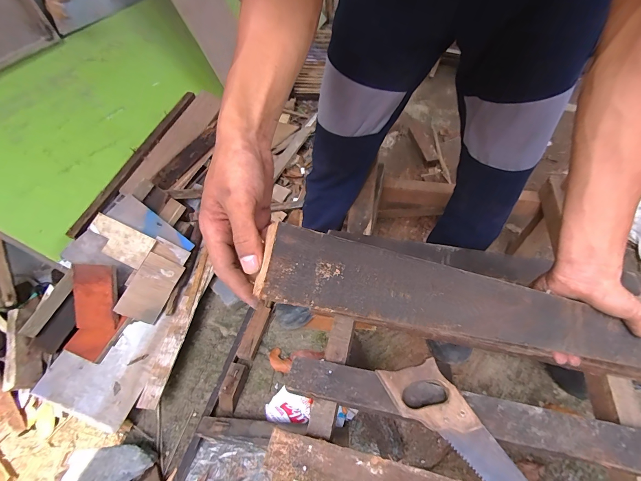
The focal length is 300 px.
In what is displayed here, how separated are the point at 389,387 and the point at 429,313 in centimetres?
27.1

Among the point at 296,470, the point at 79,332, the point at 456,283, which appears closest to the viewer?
the point at 456,283

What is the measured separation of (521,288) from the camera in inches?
12.38

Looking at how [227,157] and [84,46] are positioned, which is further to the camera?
[84,46]

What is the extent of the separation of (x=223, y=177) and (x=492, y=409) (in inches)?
21.30

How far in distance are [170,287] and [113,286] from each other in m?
0.144

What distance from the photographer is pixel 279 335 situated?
0.916 meters

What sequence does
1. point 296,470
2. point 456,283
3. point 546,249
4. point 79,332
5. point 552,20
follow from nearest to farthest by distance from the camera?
point 456,283 → point 552,20 → point 296,470 → point 79,332 → point 546,249

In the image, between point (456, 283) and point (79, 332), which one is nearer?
point (456, 283)

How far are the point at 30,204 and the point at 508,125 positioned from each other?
122.1 cm

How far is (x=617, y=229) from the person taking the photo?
31.1cm

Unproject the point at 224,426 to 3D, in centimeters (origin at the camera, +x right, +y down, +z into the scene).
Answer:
(-23.0, 44.5, 72.2)

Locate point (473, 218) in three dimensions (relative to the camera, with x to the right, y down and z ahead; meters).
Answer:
(0.318, -0.046, 0.630)

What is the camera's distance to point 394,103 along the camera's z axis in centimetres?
54.4

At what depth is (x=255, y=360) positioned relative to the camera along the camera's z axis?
877mm

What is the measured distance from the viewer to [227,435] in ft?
2.332

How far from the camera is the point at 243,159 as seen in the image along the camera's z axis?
246 millimetres

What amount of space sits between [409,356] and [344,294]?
2.335 feet

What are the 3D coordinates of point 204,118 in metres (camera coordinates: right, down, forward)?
(-0.494, -0.518, 1.282)

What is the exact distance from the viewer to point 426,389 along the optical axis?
1.669ft

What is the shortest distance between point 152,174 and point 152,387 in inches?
28.81

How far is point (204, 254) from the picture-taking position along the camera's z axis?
1.009 meters

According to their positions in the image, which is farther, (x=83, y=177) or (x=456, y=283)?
(x=83, y=177)
